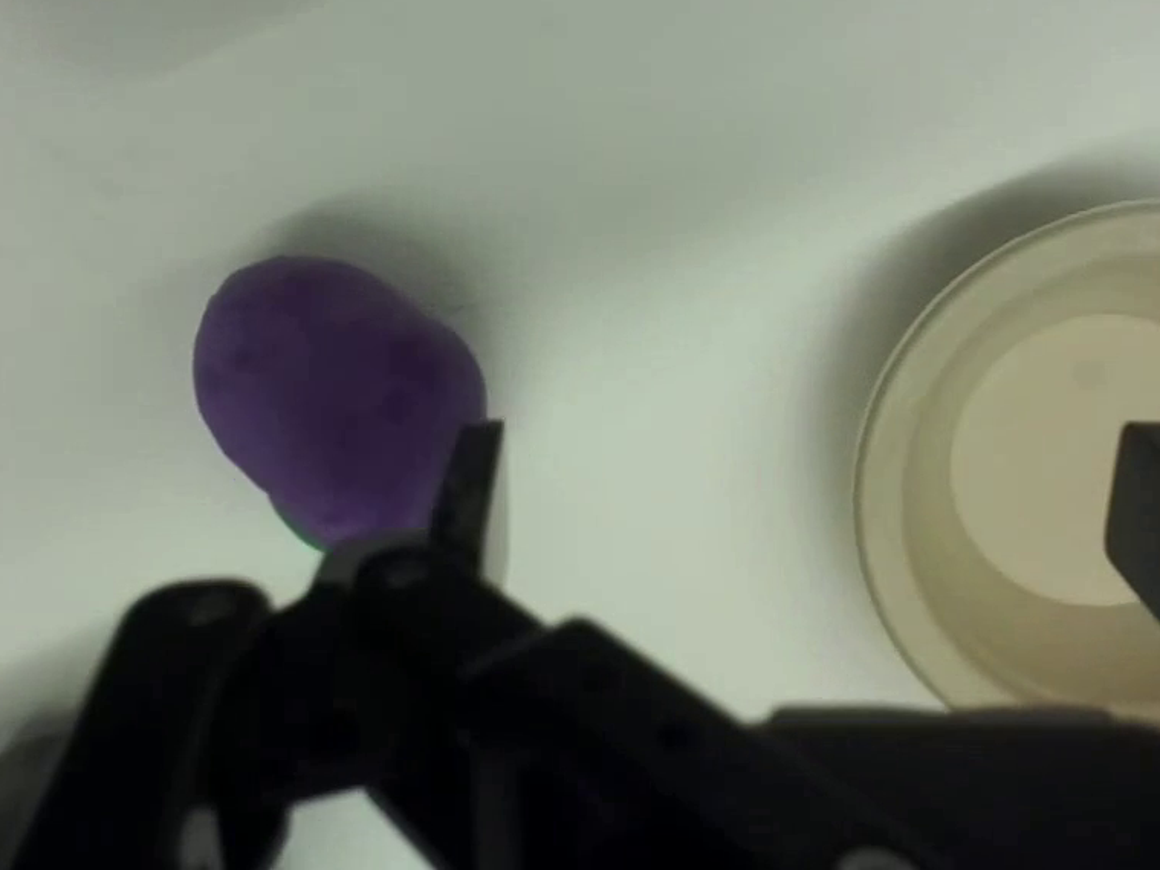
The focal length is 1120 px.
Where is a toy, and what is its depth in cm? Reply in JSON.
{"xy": [333, 381], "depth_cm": 27.8}
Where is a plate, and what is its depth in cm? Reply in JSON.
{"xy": [1036, 459], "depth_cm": 33.1}
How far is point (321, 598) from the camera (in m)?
0.119
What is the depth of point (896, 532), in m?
0.305
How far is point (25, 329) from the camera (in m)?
0.345
